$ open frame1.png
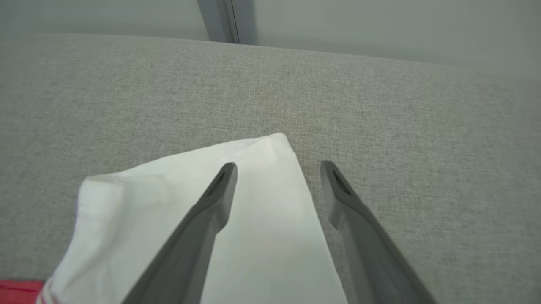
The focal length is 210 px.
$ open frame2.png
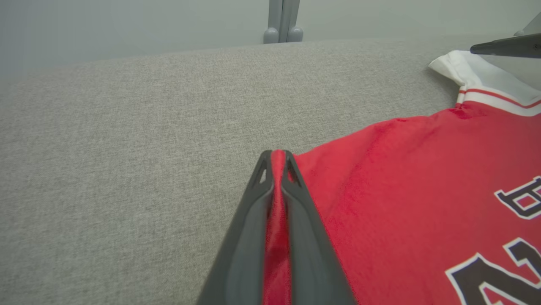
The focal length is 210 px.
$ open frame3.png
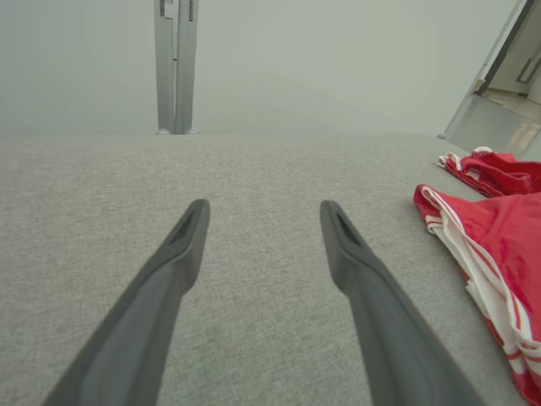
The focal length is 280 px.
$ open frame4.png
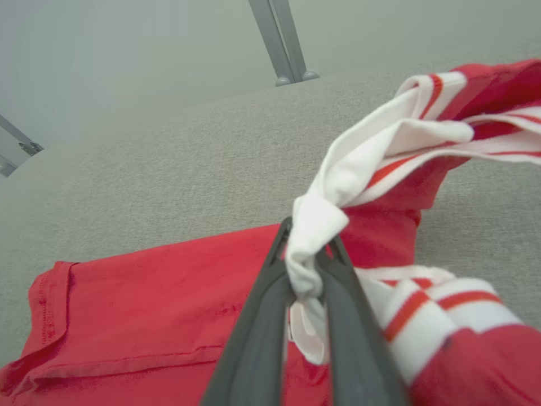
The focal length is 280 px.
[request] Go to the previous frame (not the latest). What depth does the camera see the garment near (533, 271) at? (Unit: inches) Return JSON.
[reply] {"value_in": 8.4}
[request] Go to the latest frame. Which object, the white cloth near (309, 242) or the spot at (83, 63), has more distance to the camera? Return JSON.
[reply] {"value": "spot at (83, 63)"}
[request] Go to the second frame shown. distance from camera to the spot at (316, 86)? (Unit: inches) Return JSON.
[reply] {"value_in": 8.1}
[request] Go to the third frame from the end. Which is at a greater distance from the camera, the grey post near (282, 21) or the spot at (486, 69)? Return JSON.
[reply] {"value": "grey post near (282, 21)"}
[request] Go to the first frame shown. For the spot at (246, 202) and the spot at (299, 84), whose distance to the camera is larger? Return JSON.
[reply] {"value": "spot at (299, 84)"}
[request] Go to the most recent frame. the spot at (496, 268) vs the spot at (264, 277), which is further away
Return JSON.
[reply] {"value": "spot at (496, 268)"}
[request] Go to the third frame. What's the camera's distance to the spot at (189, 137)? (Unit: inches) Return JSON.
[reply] {"value_in": 13.7}
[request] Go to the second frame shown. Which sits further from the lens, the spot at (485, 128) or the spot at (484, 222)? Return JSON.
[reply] {"value": "spot at (485, 128)"}
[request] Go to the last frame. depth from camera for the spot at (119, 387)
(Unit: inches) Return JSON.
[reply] {"value_in": 7.2}
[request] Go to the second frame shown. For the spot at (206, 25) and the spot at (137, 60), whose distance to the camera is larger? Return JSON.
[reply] {"value": "spot at (206, 25)"}
